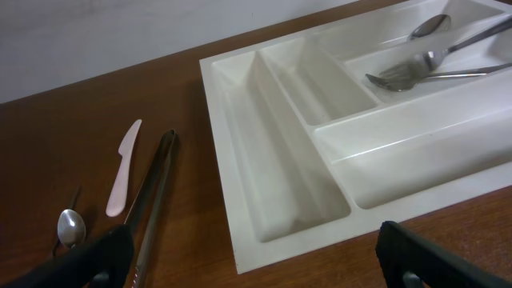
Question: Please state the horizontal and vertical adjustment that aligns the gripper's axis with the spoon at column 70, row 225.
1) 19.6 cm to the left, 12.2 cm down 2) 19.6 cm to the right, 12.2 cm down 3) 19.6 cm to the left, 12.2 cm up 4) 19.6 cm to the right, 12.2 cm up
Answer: 1

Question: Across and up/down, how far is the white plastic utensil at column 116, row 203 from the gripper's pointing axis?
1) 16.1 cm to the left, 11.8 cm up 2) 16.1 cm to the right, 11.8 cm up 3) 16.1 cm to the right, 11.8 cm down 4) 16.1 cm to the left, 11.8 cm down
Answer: 4

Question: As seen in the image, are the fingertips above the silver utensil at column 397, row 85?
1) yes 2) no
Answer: 2

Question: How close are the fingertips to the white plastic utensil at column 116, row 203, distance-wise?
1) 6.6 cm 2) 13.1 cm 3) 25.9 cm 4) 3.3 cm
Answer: 3

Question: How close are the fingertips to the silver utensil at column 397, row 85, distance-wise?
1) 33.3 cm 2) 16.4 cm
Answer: 1

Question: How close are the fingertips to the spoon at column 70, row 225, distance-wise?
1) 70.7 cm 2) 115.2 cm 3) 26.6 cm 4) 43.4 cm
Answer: 3

